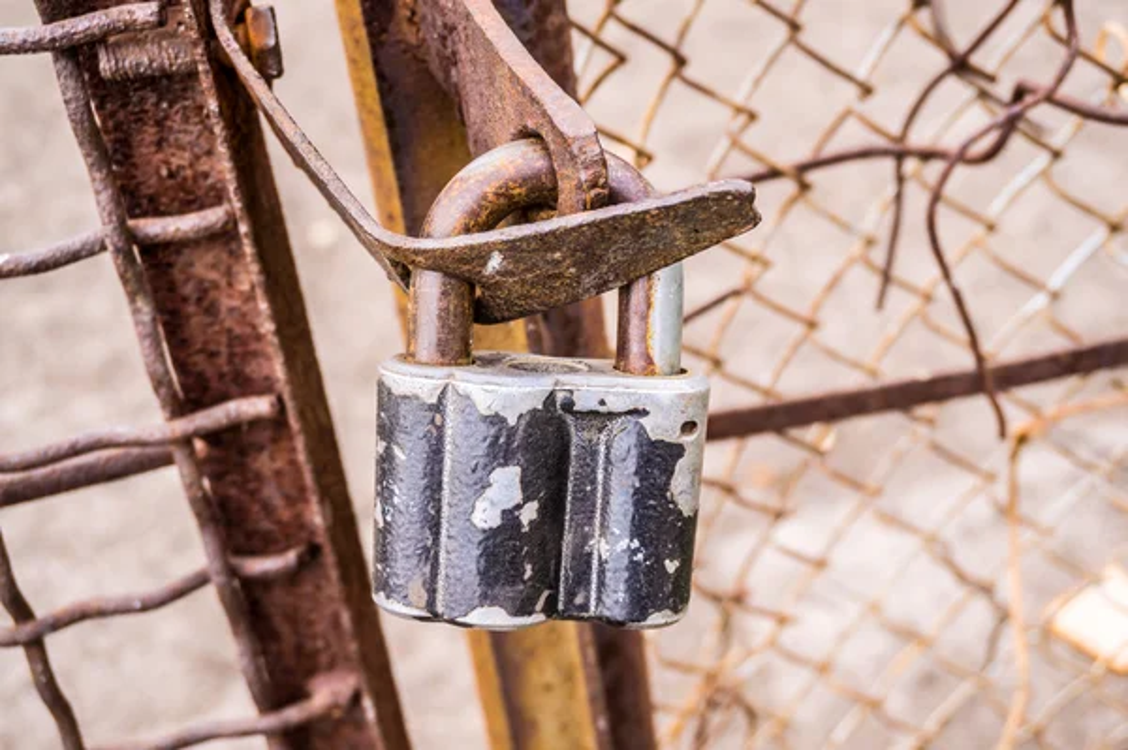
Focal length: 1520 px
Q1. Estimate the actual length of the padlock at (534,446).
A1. 3.7 inches.

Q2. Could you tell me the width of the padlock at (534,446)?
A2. 2.5 inches.

